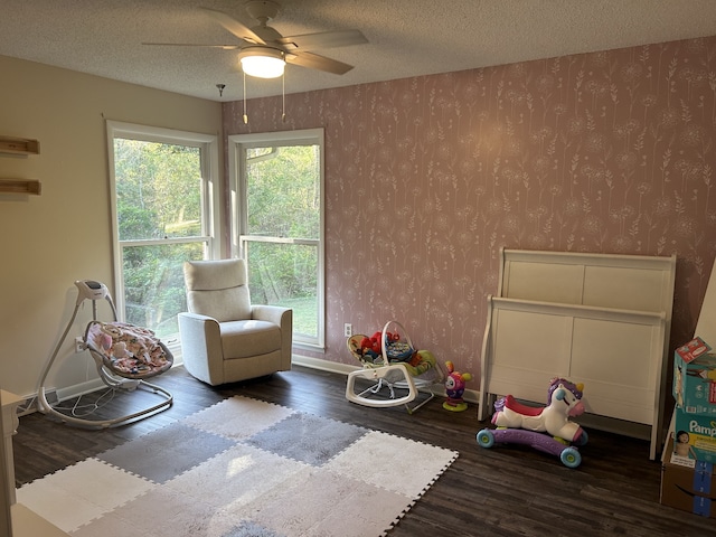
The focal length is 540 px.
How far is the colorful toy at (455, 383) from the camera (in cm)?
384.8
